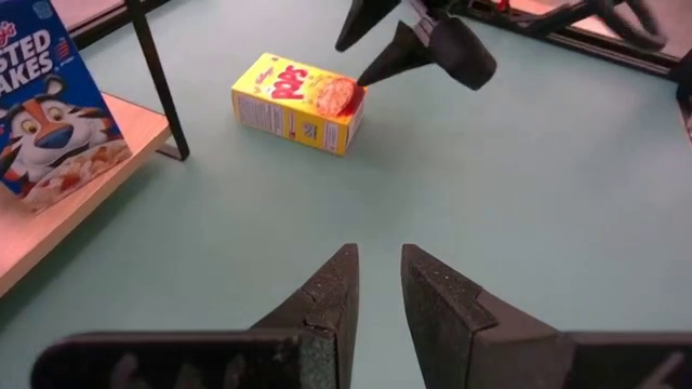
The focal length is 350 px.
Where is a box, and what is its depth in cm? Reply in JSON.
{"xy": [298, 102], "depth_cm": 33.2}
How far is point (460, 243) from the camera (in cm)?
31.0
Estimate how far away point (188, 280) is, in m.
0.261
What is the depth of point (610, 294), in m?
0.298
